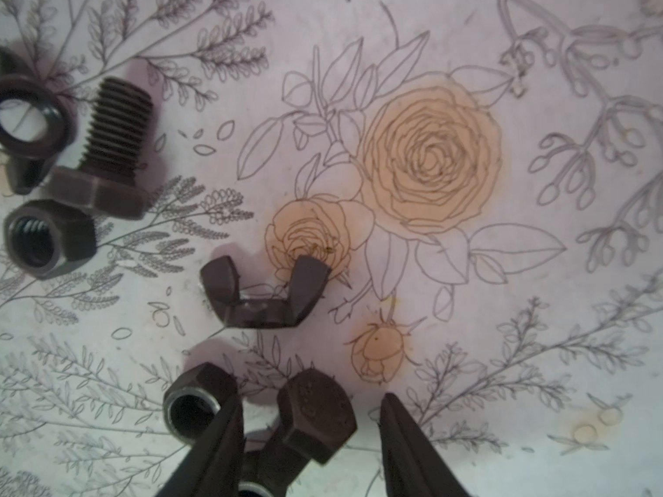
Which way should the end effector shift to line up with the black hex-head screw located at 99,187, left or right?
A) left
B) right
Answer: A
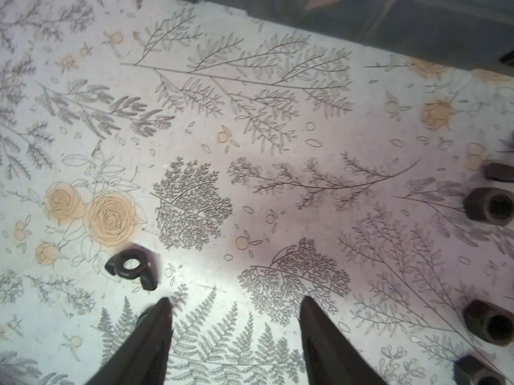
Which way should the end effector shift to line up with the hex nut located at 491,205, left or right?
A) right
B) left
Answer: A
